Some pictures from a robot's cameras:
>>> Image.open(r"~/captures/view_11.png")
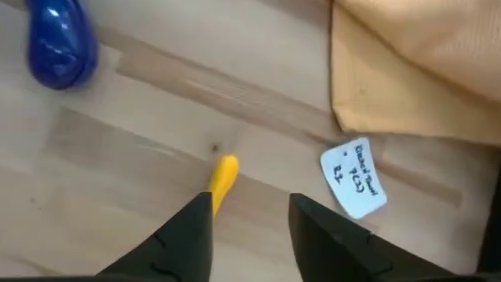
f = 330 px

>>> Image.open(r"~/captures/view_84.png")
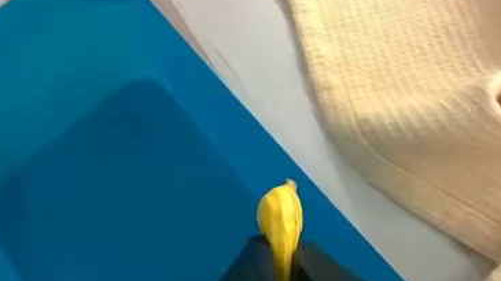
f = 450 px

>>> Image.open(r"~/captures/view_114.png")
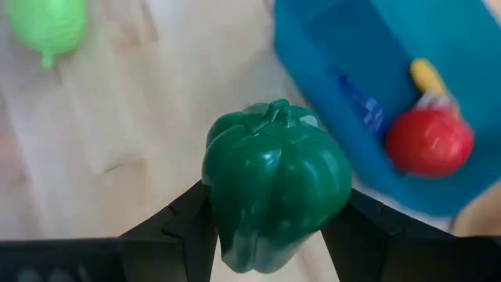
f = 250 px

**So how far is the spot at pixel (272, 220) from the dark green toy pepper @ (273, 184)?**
0.011 m

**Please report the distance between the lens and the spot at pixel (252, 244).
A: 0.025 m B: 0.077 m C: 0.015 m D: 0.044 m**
B

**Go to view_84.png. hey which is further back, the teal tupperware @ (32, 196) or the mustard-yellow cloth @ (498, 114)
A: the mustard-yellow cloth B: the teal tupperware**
B

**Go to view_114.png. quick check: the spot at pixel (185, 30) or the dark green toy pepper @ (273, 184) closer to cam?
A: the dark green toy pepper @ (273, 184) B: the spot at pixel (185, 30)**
A

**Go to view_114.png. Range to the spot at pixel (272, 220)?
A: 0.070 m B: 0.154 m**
A

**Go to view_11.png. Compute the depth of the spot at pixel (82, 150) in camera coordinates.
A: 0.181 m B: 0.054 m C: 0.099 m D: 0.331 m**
A

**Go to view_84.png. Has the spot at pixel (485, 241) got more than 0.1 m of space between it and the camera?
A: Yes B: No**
A

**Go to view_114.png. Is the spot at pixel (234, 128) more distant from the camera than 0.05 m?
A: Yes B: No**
A

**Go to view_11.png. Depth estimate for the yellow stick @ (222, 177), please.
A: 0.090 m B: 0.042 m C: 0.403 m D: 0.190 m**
D

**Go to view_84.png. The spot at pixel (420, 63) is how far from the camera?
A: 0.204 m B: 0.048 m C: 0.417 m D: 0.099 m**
A

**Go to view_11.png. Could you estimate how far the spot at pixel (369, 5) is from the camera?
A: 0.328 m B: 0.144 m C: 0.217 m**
C

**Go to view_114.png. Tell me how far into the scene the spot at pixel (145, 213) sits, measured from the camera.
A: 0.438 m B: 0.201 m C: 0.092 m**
B

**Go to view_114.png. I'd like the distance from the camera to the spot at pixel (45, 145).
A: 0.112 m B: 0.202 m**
B

